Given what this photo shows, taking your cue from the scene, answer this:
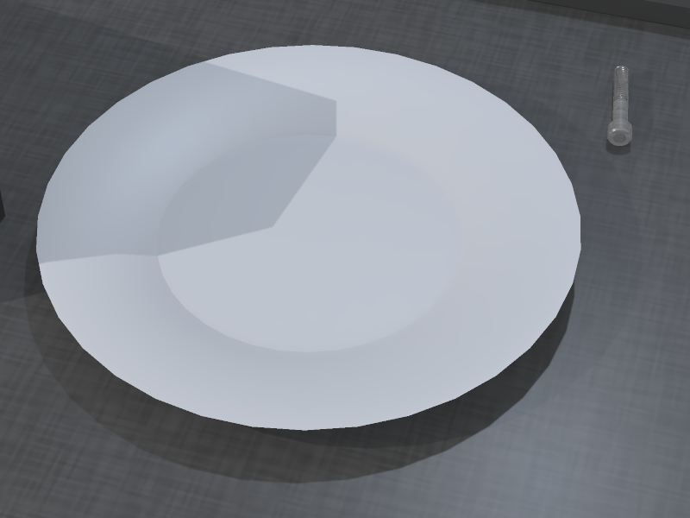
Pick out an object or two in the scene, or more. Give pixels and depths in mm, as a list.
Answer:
- bolt (620, 110): 662 mm

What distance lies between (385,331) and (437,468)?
0.190ft

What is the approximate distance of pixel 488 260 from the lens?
0.60 meters

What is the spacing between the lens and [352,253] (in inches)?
24.12

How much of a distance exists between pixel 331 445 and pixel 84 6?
255mm

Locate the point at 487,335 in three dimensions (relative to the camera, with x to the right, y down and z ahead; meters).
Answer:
(0.048, 0.026, 0.574)

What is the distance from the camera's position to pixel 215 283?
60.2cm

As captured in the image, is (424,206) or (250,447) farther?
(424,206)

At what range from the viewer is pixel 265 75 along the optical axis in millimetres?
669

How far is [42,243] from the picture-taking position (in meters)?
0.60

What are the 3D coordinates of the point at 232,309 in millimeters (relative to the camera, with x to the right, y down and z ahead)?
(-39, 18, 594)

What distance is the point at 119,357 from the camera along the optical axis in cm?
56.5

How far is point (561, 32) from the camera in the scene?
70.7cm

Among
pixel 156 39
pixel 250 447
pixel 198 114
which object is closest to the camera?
pixel 250 447

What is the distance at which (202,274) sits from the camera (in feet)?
1.99

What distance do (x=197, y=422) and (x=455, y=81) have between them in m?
0.18

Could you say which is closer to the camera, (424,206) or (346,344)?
(346,344)

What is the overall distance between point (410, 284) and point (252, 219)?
6.6 cm
